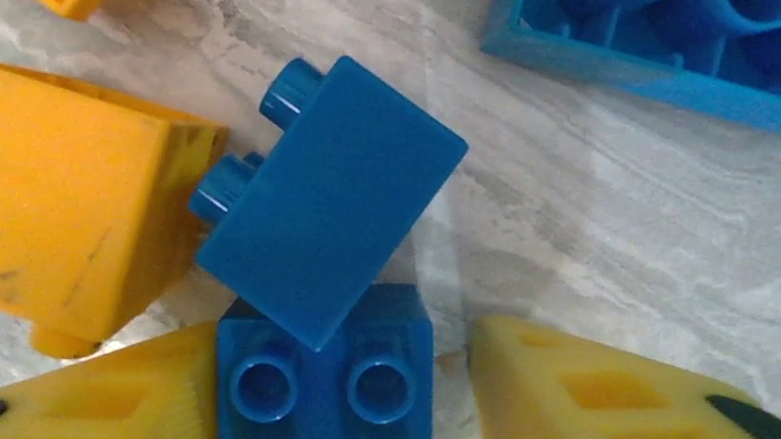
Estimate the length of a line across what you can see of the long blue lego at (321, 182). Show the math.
Physical span: about 3.1 cm
Endpoints: (239, 294), (391, 88)
Apparent span = sqrt((391 - 239)^2 + (294 - 88)^2) = 256 px
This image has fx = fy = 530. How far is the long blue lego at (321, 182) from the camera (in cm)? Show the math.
Distance = focal length * physical span / apparent span = 530 * 3.1 / 256 = 6.4 cm
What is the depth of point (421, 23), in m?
0.095
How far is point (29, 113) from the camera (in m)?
0.064
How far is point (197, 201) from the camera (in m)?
0.067
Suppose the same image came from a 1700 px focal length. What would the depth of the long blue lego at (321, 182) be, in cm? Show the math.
Distance = focal length * physical span / apparent span = 1700 * 3.1 / 256 = 20.6 cm
